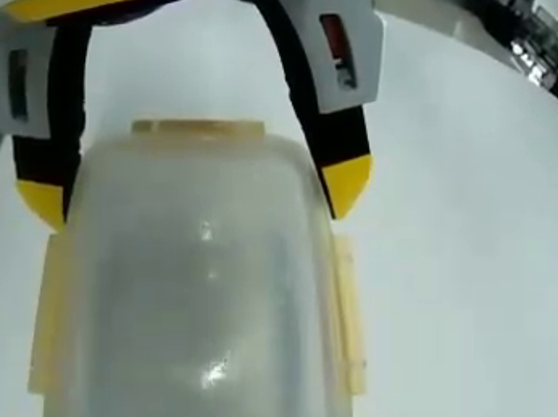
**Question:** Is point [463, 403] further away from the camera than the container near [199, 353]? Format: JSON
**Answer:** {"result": true}

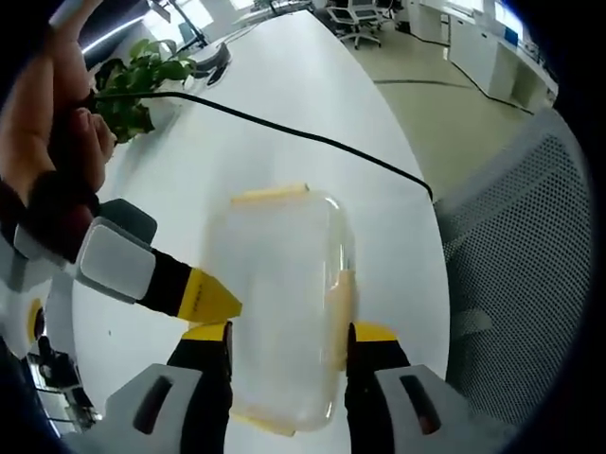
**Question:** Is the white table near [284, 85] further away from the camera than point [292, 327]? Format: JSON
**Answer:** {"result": true}

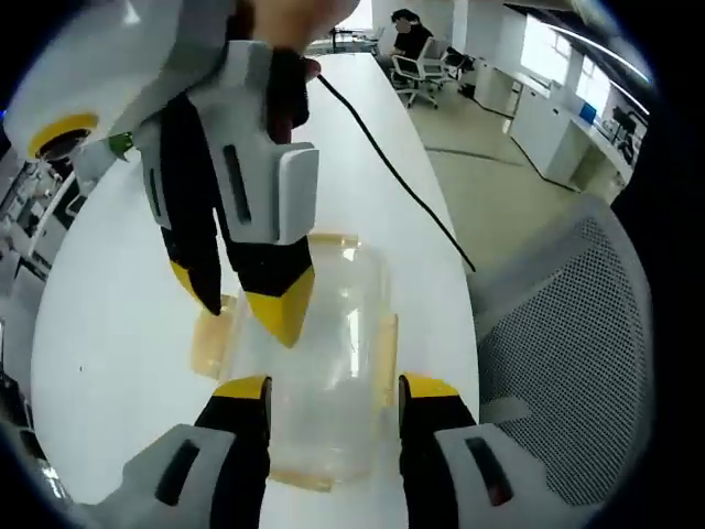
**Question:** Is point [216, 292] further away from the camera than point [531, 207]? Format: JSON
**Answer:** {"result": false}

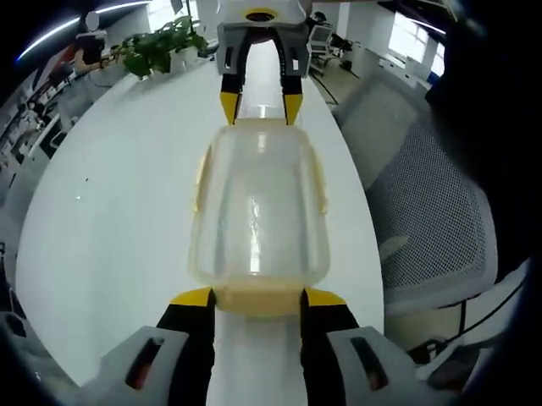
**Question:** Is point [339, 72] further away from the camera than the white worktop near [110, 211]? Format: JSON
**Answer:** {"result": true}

